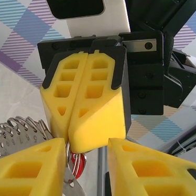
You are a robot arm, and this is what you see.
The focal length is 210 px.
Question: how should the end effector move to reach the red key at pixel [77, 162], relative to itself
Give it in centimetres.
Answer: 0.5 cm to the left, 2.0 cm down, 0.9 cm forward

